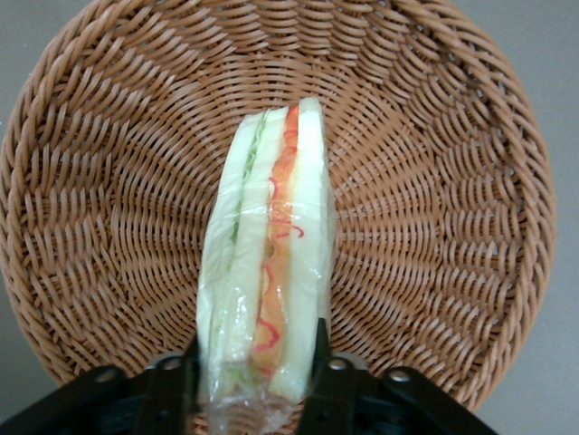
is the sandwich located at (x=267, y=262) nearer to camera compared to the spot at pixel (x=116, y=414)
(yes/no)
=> No
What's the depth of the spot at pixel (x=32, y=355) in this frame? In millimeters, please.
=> 258 mm.
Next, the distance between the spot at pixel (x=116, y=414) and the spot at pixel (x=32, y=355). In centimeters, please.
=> They're about 21.5 cm apart.
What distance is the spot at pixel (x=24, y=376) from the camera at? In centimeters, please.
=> Somewhere near 26.1 cm.
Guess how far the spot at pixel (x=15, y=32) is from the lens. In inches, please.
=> Roughly 8.7 in.
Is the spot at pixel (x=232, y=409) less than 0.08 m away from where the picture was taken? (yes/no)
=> No
